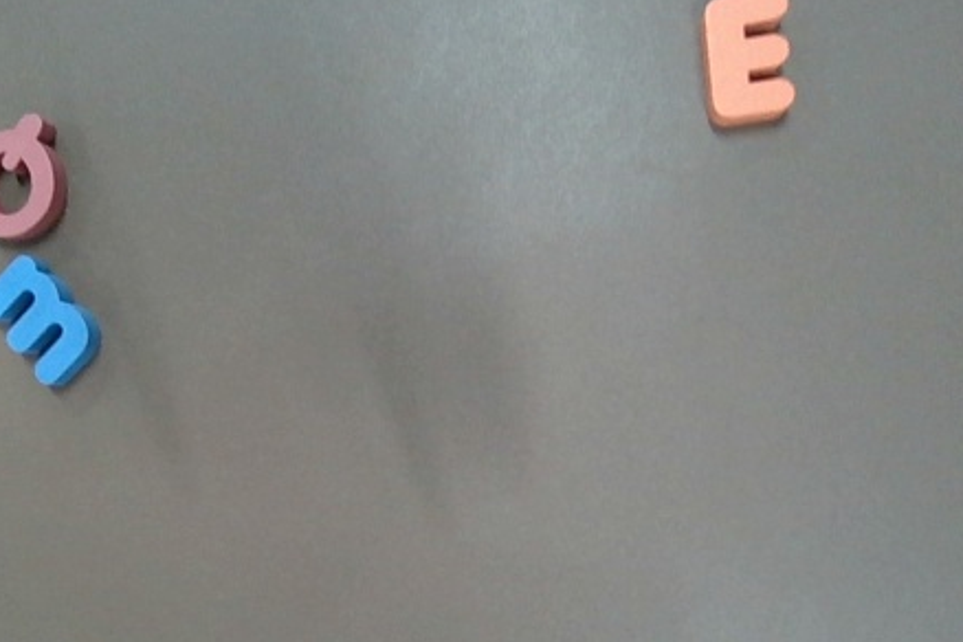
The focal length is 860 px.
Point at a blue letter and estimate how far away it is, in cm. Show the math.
Location: (29, 302)
Opposite edges: (2, 275), (83, 368)
Size in pixels = sqrt((83 - 2)^2 + (368 - 275)^2) = 123 px
True size: about 3.8 cm
Distance = focal length * true size / size in pixels = 860 * 3.8 / 123 = 26.6 cm
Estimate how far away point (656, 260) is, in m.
0.23
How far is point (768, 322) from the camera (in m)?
0.23
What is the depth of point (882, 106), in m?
0.22
